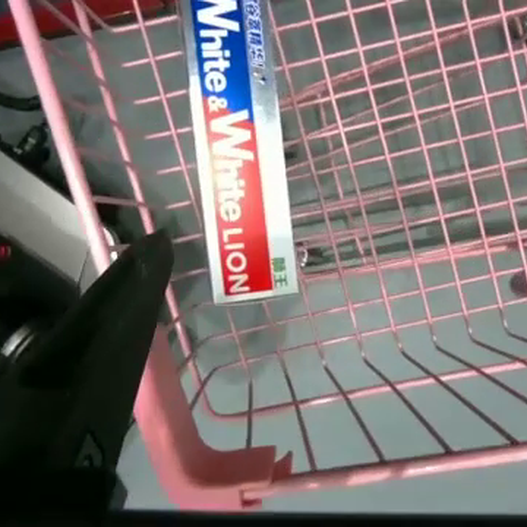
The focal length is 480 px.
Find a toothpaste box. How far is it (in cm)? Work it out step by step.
Pixel: (227, 37)
Edges: (197, 152), (281, 143)
Span in pixels = √((281 − 197)² + (152 − 143)²) = 84 px
Actual span ≈ 4.7 cm
Distance from the camera = focal length × actual span ÷ span in pixels = 480 × 4.7 ÷ 84 = 26.9 cm
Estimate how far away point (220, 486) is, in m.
0.203
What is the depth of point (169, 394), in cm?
21.4
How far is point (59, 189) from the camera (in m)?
0.669
